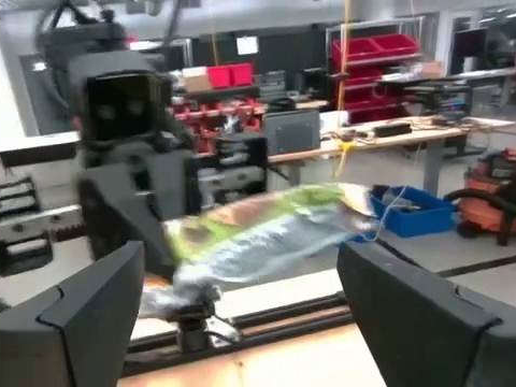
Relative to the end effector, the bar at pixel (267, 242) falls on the right.
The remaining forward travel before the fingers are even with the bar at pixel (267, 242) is 2.4 cm.
